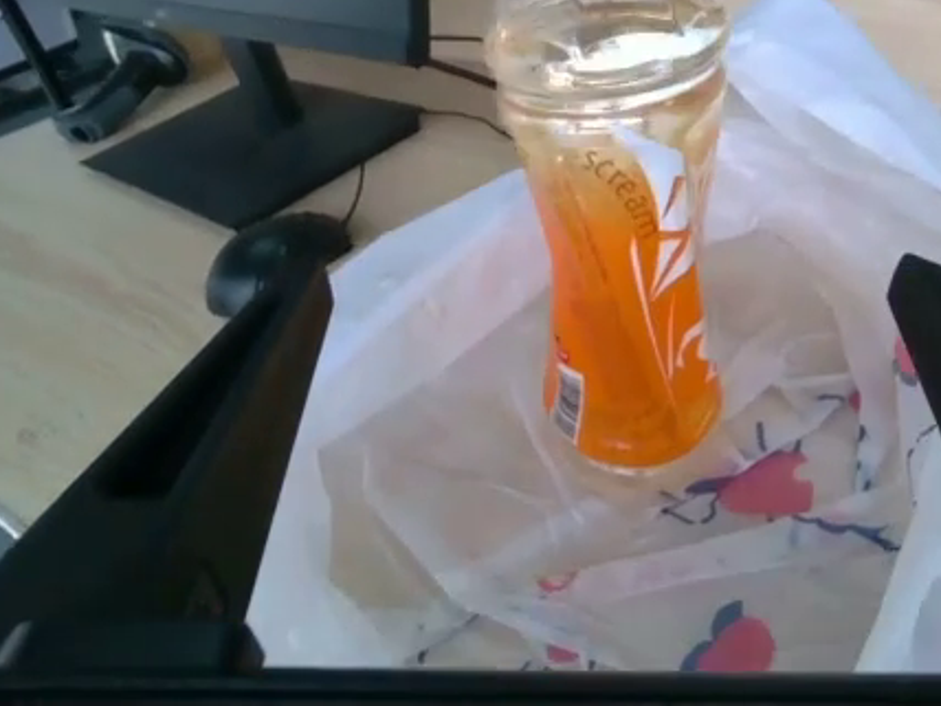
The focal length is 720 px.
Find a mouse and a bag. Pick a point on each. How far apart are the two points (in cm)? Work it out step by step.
Mouse: pixel (291, 240), depth ≈ 39.7 cm
Bag: pixel (783, 555), depth ≈ 23.3 cm
Offset across the image ≈ 25.3 cm
Depth offset = 39.7 - 23.3 = 16.4 cm
Distance = sqrt(offset across the image^2 + depth offset^2) = sqrt(25.3^2 + 16.4^2) = 30.2 cm
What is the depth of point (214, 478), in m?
0.079
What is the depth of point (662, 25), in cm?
15.8
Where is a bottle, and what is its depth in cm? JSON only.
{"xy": [603, 45], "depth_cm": 16.1}
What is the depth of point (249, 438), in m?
0.088
